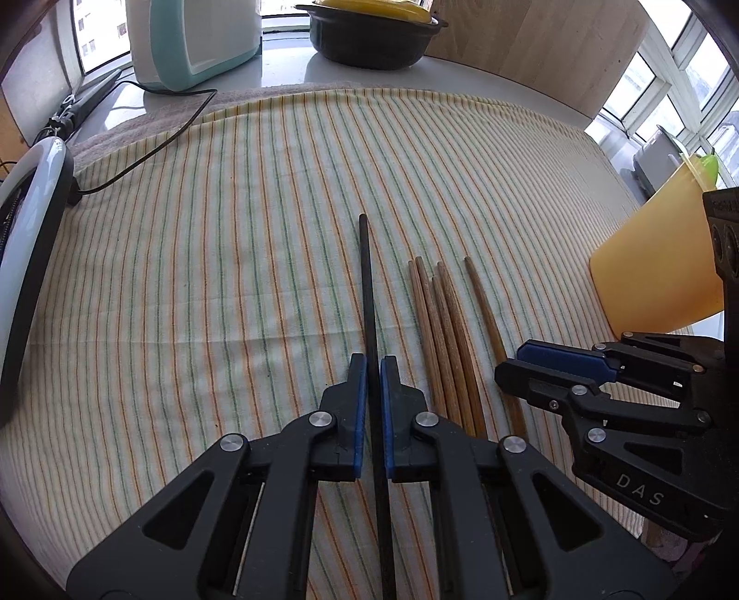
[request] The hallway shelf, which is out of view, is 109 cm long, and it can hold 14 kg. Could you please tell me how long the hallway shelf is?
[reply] The hallway shelf is 109 cm long.
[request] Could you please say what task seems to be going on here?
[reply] Picking up or sorting thin sticks.
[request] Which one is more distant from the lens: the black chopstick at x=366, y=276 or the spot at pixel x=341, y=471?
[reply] The black chopstick at x=366, y=276
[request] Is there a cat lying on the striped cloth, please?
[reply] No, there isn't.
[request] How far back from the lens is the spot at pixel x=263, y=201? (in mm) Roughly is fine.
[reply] 150 mm
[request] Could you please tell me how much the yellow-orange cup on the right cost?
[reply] I'm sorry, but the photo doesn't show what the cup cost, so I can't tell.
